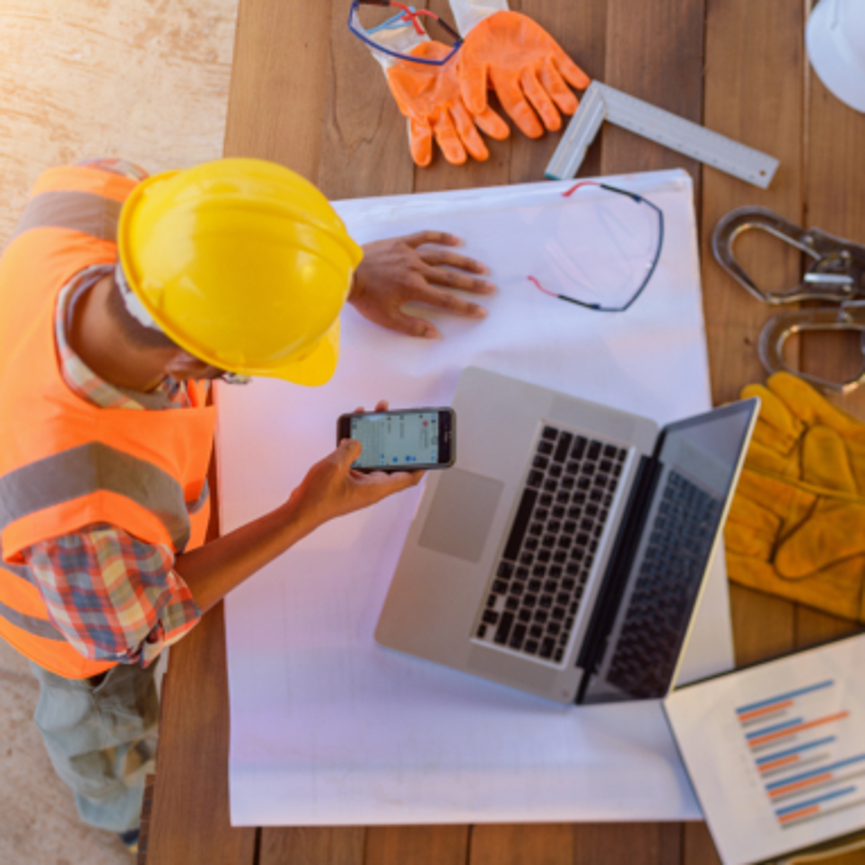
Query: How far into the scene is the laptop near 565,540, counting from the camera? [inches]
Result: Roughly 46.6 inches.
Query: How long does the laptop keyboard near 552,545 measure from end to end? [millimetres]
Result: Roughly 282 millimetres.
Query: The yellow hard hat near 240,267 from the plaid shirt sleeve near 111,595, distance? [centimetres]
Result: Roughly 35.6 centimetres.
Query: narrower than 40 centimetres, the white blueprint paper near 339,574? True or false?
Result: False.
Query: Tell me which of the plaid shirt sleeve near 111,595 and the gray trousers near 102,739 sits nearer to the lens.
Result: The plaid shirt sleeve.
